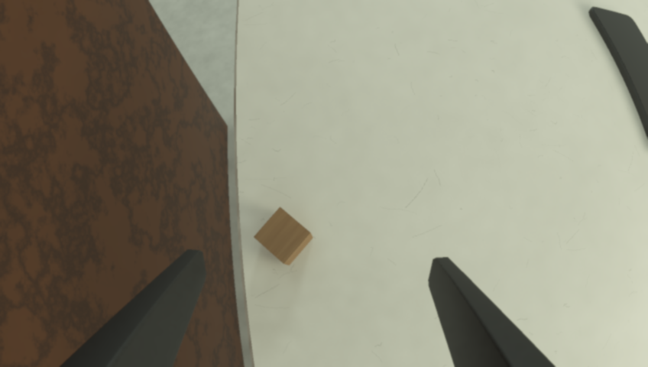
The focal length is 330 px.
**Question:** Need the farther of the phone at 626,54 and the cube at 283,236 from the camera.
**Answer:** phone

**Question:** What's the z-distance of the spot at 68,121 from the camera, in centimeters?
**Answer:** 32

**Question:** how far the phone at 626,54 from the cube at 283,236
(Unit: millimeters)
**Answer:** 308

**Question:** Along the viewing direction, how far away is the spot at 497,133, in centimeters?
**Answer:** 17

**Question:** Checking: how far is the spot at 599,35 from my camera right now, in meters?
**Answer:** 0.20

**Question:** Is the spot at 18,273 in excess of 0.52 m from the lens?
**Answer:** No

